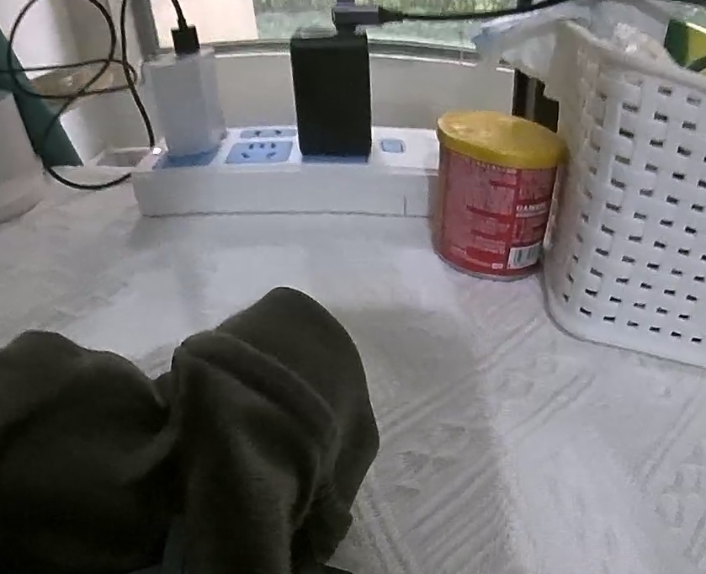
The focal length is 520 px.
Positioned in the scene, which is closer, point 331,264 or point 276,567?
point 276,567

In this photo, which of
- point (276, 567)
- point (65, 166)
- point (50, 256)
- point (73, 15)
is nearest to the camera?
point (276, 567)

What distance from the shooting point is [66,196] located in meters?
0.31

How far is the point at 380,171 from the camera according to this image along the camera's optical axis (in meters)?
0.27

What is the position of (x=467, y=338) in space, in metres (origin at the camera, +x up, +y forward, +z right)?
(-0.019, 0.200, 0.045)

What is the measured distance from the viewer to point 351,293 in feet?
0.72

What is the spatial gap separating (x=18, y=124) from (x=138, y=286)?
0.20 m

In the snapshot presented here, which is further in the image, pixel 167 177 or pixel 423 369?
pixel 167 177

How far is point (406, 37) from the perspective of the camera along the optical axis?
63.36 inches

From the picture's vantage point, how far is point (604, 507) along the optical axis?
14.0cm

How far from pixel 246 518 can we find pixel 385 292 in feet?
0.48

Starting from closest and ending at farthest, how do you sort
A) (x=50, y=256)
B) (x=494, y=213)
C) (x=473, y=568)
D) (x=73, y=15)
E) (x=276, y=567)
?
1. (x=276, y=567)
2. (x=473, y=568)
3. (x=494, y=213)
4. (x=50, y=256)
5. (x=73, y=15)

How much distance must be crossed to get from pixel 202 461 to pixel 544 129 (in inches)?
8.37

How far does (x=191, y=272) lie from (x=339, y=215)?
0.09 metres

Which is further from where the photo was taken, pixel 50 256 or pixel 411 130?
pixel 411 130

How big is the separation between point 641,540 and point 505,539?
4.9 centimetres

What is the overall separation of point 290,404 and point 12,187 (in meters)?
0.31

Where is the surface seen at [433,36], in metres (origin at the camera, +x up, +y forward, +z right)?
(0.843, 1.594, 0.307)

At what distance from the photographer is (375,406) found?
169 mm

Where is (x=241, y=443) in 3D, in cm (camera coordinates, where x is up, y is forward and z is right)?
(-2.9, 9.1, -2.0)

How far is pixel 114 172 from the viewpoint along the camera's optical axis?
33.1cm

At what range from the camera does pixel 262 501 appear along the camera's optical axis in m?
0.09

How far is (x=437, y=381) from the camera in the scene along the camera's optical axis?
0.18 m
